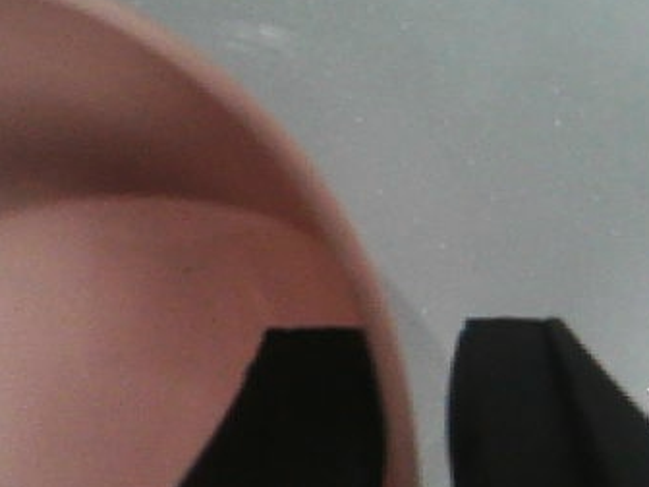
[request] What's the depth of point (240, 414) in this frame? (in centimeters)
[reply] 9.7 centimeters
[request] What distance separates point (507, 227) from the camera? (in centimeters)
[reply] 16.4 centimeters
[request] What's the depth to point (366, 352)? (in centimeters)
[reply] 10.7 centimeters
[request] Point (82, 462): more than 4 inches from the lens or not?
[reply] yep
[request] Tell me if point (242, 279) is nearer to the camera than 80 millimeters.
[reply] nope
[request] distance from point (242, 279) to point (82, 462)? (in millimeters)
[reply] 41 millimeters
